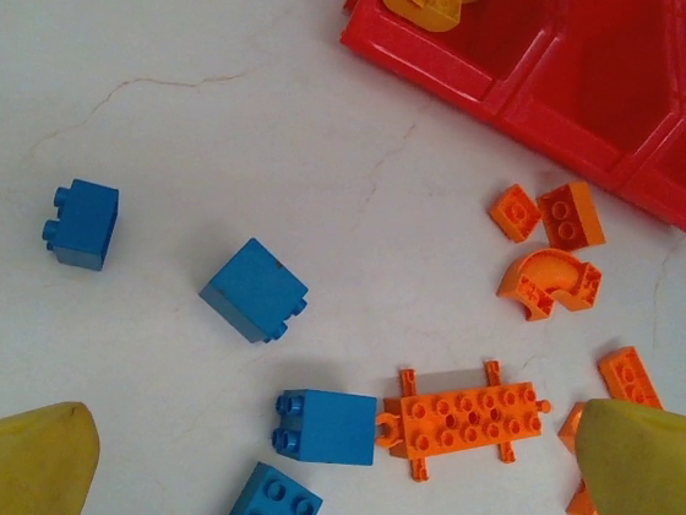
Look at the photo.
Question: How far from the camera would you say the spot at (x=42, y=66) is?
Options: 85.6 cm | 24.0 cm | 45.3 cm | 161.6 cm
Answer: 24.0 cm

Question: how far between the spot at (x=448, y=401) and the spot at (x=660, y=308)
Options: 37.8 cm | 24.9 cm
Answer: 24.9 cm

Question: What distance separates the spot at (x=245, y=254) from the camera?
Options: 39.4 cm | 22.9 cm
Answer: 22.9 cm

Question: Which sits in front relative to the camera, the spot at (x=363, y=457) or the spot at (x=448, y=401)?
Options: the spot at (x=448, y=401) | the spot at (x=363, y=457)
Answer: the spot at (x=363, y=457)

